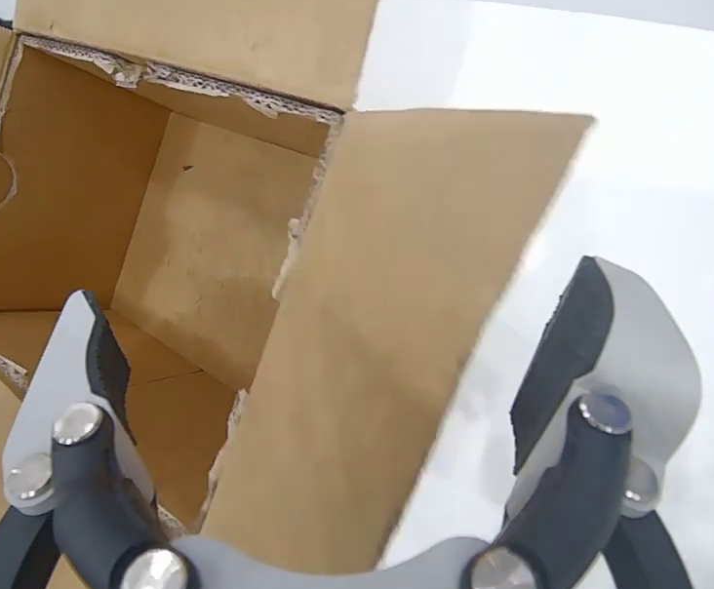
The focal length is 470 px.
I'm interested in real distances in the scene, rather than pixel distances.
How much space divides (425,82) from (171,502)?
333 millimetres

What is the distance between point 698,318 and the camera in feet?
0.925

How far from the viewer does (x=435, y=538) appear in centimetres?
35.8

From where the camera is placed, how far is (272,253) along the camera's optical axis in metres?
0.402

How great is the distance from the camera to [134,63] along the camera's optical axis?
0.910 ft

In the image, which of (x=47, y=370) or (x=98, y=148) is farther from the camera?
(x=98, y=148)

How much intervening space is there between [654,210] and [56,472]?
32.8 centimetres

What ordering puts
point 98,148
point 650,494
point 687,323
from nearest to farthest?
point 650,494 < point 687,323 < point 98,148

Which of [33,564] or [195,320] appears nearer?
[33,564]

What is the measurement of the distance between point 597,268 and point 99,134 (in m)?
0.433

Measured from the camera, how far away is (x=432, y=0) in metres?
0.349

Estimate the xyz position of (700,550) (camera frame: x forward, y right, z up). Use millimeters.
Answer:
(285, 205, -154)

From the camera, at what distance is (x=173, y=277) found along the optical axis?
0.455m

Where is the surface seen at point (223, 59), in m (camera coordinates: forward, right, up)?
(0.231, -0.070, 0.119)

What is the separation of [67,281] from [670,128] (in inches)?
19.76

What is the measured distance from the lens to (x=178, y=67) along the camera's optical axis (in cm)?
25.0

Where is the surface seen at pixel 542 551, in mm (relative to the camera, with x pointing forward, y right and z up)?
(64, 24, -34)

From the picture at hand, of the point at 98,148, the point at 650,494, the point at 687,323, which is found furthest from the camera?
the point at 98,148

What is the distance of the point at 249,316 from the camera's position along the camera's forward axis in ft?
1.363

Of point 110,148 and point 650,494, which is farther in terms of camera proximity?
point 110,148

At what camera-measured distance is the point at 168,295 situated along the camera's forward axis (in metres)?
0.458

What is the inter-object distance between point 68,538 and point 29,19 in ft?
1.258

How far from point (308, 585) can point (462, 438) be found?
12.06 inches
